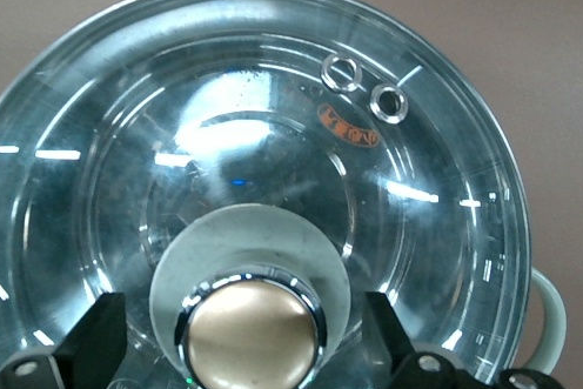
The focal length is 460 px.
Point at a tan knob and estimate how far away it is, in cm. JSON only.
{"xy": [249, 342], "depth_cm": 13.7}
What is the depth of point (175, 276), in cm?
15.7
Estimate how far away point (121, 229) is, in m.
0.21
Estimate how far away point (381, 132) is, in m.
0.20
